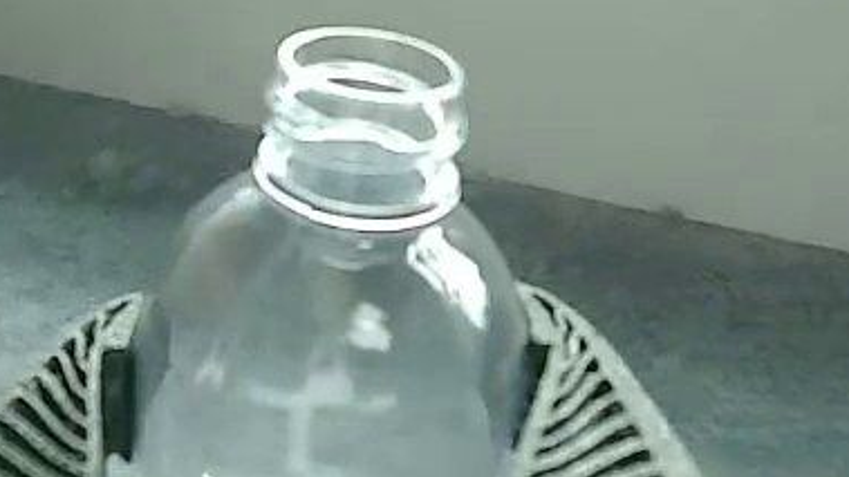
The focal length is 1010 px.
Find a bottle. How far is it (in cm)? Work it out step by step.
Pixel: (332, 406)
Endpoints: (142, 337), (522, 358)
Apparent size = √((522 - 142)² + (358 - 337)²) = 381 px
Actual size ≈ 4.3 cm
Distance from the camera = focal length × actual size / apparent size = 1010 × 4.3 / 381 = 11.4 cm
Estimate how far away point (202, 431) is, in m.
0.112
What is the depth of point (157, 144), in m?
0.502
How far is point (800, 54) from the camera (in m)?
0.424
